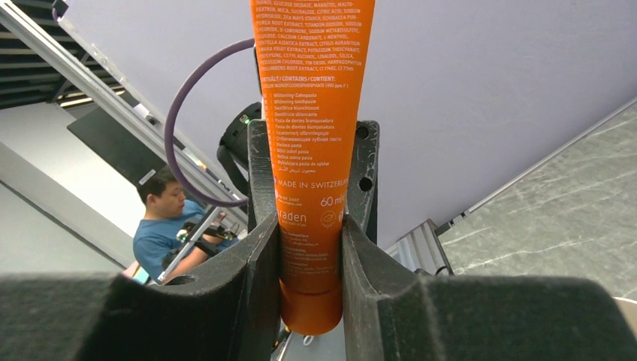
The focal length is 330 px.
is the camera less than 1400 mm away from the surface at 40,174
No
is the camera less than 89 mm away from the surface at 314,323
No
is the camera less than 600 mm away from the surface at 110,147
No
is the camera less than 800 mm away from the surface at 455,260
Yes
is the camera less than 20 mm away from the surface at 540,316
No
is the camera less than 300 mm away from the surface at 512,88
No
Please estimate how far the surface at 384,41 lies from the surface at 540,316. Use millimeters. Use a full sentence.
The real-world distance between the surface at 384,41 and the surface at 540,316 is approximately 647 mm.
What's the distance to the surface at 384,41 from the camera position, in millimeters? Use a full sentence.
The depth at the surface at 384,41 is 611 mm.
